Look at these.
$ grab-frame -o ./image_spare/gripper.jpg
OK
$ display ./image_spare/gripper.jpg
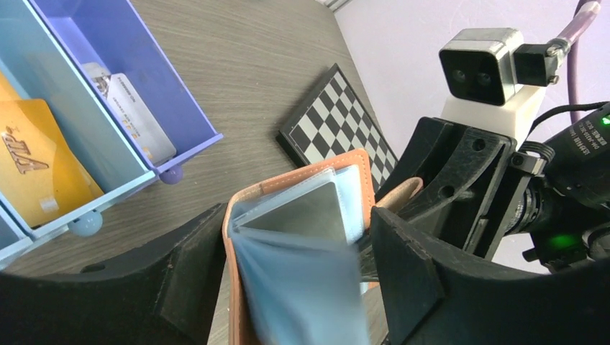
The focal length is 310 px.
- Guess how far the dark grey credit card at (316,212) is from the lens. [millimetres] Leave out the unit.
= 148
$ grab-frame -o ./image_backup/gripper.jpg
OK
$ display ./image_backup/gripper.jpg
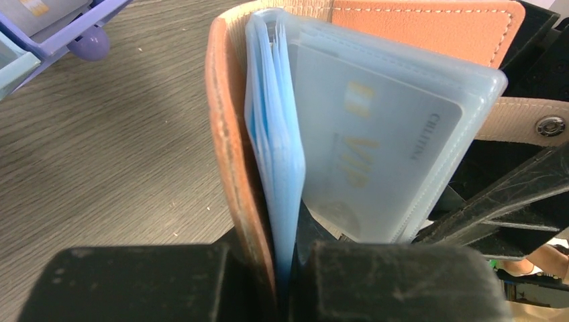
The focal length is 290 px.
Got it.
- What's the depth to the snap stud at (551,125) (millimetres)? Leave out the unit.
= 123
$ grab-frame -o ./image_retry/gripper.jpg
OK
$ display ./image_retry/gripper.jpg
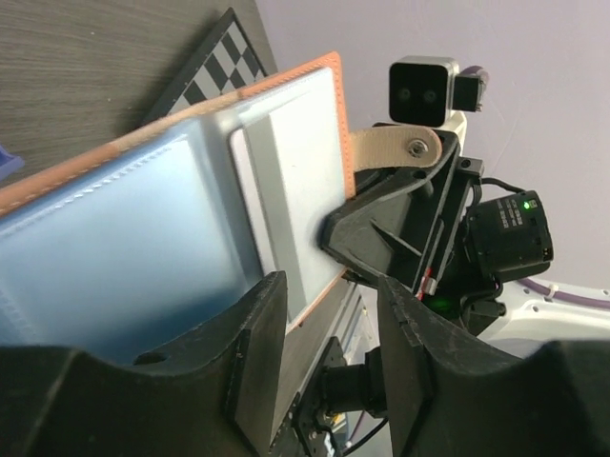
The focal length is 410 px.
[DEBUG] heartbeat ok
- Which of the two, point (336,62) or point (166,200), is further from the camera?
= point (336,62)
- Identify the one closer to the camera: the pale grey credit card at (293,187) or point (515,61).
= pale grey credit card at (293,187)
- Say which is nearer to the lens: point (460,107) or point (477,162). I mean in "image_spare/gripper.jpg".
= point (477,162)
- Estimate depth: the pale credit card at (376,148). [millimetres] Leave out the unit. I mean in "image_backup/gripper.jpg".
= 95
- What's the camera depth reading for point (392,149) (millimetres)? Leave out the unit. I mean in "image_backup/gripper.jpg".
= 92
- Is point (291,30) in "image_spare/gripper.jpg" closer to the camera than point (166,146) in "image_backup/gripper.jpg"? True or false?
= false
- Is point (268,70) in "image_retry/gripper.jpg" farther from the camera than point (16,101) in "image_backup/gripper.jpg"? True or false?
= true
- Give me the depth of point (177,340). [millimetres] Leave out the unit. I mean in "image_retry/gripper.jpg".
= 87
